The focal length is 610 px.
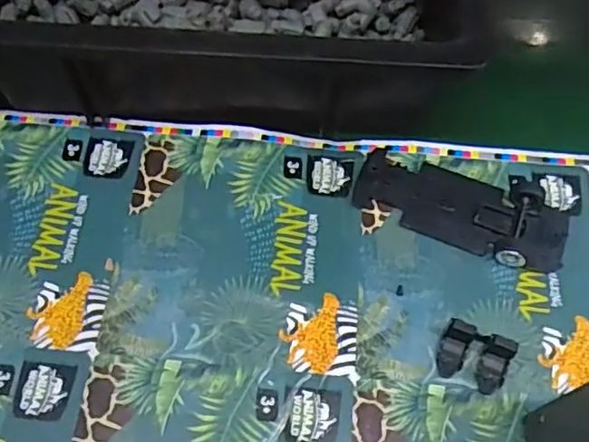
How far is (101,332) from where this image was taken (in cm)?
33.1

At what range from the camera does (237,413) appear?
312 millimetres

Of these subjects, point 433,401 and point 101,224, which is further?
point 101,224

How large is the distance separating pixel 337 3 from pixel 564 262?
0.21 m

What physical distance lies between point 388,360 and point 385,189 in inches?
4.08

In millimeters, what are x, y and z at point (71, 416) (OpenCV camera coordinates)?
(-114, 100, 311)

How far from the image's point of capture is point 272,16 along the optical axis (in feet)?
1.33

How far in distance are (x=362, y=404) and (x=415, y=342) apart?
0.04 metres

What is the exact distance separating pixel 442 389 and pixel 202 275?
0.477ft

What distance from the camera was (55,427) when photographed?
12.16 inches

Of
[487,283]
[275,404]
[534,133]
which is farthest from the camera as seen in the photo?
[534,133]

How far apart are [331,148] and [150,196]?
0.384 feet

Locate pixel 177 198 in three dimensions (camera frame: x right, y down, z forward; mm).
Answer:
(-71, -13, 369)

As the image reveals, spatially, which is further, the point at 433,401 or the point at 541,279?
the point at 541,279

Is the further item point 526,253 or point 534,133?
point 534,133

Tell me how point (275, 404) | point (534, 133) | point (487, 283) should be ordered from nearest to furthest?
1. point (275, 404)
2. point (487, 283)
3. point (534, 133)

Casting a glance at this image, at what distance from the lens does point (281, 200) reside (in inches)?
14.46

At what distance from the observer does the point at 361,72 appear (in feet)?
1.27

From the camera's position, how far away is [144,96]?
1.273 feet

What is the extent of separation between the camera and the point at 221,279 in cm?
34.5

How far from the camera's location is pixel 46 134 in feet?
1.26

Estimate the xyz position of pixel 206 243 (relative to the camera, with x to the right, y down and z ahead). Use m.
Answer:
(-0.052, 0.013, 0.357)

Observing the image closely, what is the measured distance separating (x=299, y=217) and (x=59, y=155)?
0.15 metres
